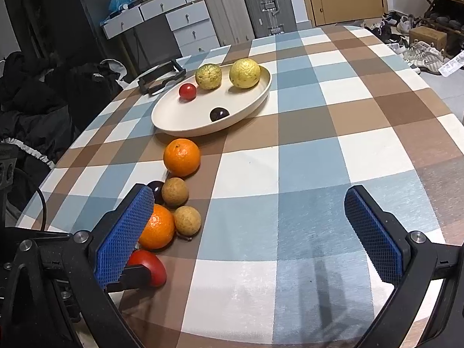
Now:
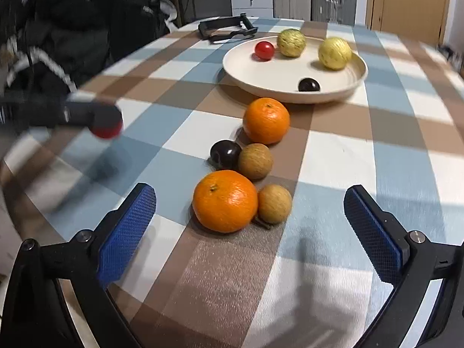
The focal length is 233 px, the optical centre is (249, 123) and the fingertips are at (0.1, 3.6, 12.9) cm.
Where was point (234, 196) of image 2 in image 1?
[152, 223]
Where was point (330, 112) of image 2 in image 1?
[241, 130]
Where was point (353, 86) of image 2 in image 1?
[257, 101]
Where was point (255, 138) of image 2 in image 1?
[174, 174]
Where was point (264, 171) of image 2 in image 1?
[180, 197]
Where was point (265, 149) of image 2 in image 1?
[178, 181]
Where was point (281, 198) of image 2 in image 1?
[186, 215]
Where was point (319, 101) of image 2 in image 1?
[229, 124]
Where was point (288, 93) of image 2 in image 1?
[202, 127]
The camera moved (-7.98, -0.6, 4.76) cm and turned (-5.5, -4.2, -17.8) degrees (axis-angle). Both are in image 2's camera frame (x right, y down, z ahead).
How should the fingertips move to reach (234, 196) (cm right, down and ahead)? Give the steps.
Match in image 1: (152, 223)
Lens distortion: too large to triangulate
Depth ≈ 13.6 cm
Right of the camera = (x − centre x) × depth / focal length = (234 − 249) × 13.6 / 233 = -0.9 cm
Down from the camera = (y − centre y) × depth / focal length = (196 − 123) × 13.6 / 233 = 4.3 cm
Offset = (right, down, depth) − fingertips = (-0.9, 4.3, 13.6) − (0.1, 3.6, 12.9) = (-1.0, 0.7, 0.7) cm
Between the fingers? yes
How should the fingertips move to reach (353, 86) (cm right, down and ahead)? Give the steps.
Match in image 1: (257, 101)
Lens distortion: too large to triangulate
Depth ≈ 24.6 cm
Right of the camera ≈ 11.9 cm
Down from the camera ≈ -4.3 cm
Offset = (right, down, depth) − fingertips = (11.9, -4.3, 24.6) − (0.1, 3.6, 12.9) = (11.8, -7.9, 11.7) cm
Between the fingers? no
